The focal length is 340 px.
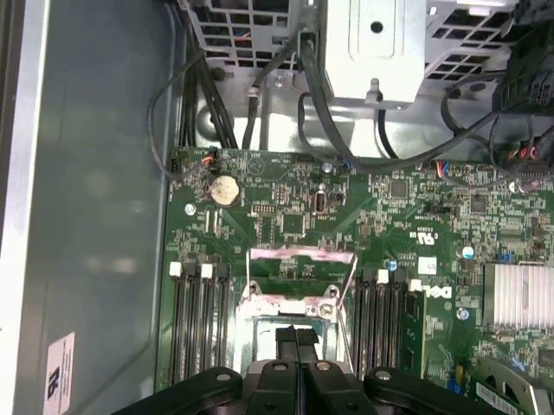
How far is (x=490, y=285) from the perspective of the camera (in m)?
0.24

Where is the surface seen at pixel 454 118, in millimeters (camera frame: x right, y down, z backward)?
(138, -73, -263)

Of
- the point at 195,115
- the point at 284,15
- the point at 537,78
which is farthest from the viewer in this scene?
the point at 195,115

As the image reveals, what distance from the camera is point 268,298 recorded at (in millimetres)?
234

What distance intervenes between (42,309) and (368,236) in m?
0.19

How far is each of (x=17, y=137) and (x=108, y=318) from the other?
4.03 inches

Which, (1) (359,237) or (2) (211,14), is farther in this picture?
(1) (359,237)

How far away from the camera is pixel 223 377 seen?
0.10m

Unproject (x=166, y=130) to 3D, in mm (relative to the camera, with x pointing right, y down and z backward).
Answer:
(-77, -56, -237)

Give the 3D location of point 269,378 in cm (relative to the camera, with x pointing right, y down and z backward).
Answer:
(-0.2, 5.1, -10.5)

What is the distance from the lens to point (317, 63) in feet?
0.59

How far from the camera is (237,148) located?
0.843ft

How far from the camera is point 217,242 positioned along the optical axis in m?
0.24

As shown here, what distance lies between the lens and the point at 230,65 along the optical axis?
0.821ft

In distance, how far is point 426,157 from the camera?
236mm

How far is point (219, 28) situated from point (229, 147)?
8.0 cm

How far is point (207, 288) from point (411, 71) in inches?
7.08

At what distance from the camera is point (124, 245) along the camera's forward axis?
0.18m

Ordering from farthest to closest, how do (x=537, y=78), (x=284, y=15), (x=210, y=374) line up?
1. (x=284, y=15)
2. (x=537, y=78)
3. (x=210, y=374)

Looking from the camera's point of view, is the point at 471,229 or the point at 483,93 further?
the point at 483,93

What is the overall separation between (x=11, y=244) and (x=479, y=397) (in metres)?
0.25

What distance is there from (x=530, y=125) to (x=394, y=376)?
0.735ft
